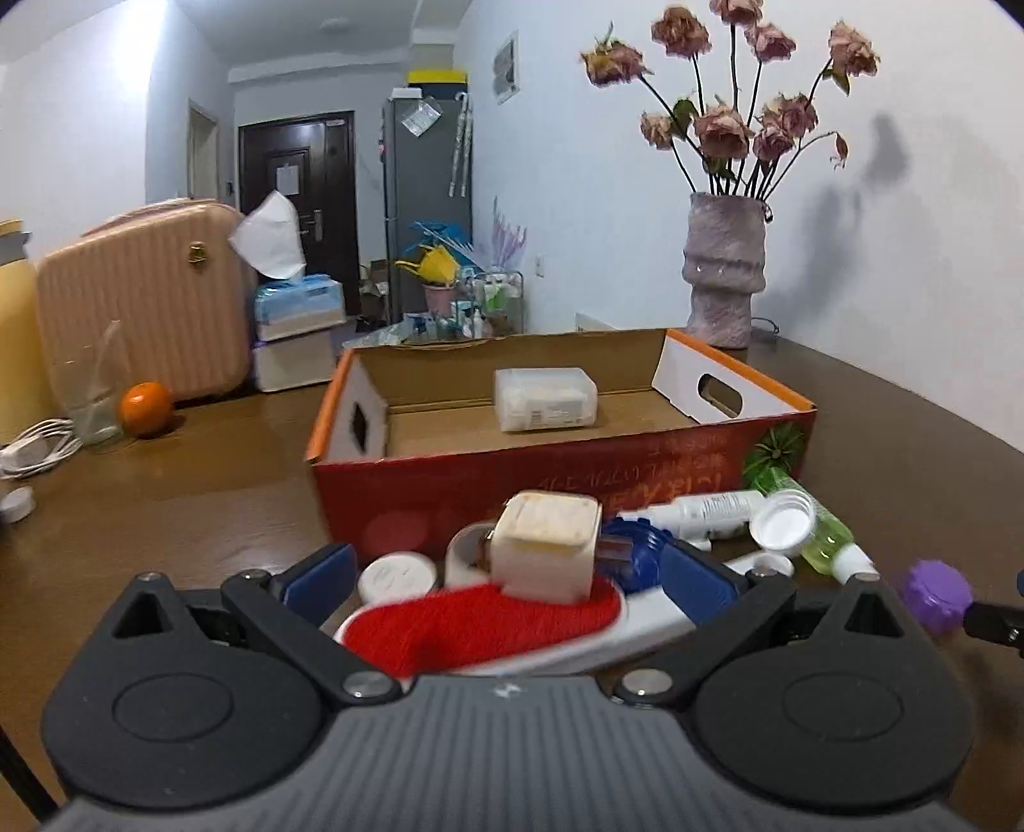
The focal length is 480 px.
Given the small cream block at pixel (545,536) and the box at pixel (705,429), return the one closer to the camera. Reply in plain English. Between the box at pixel (705,429) and the small cream block at pixel (545,536), the nearer to the camera turns out to be the small cream block.
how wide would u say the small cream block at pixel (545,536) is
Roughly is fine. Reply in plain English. The span of the small cream block at pixel (545,536) from edge to edge is 4 cm.
